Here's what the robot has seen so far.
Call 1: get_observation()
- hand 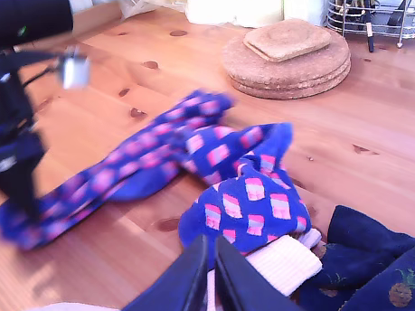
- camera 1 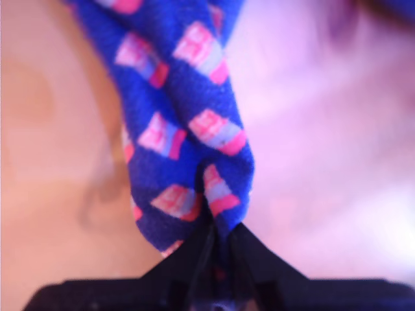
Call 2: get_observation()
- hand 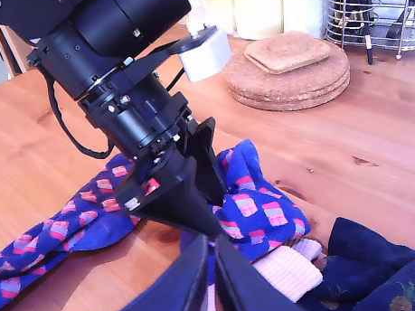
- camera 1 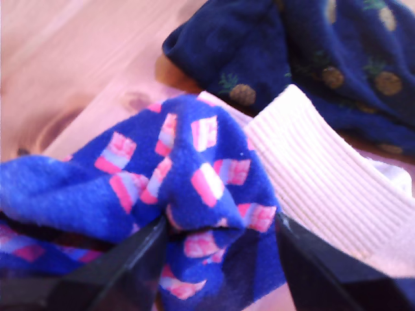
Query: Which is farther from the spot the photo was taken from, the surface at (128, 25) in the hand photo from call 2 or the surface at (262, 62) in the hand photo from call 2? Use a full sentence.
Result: My answer is the surface at (262, 62) in the hand photo from call 2.
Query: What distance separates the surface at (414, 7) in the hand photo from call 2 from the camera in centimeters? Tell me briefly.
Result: Depth: 61.3 cm.
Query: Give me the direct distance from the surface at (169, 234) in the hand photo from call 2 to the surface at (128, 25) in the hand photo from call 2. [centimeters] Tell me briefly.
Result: 20.9 cm or so.
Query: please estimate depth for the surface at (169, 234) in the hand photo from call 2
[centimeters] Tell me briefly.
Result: 40.3 cm.
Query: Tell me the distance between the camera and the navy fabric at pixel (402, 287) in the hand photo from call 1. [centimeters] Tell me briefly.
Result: Its depth is about 27.1 cm.
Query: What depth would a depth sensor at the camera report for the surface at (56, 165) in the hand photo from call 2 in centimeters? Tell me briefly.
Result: Maybe 52.2 cm.
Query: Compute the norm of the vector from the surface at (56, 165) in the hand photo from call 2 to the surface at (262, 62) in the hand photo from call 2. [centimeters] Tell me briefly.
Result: Just about 31.2 cm.
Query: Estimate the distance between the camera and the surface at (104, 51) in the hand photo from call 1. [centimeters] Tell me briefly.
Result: Approximately 76.2 cm.
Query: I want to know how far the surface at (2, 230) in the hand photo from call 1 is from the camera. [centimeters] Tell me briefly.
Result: Roughly 37.1 cm.
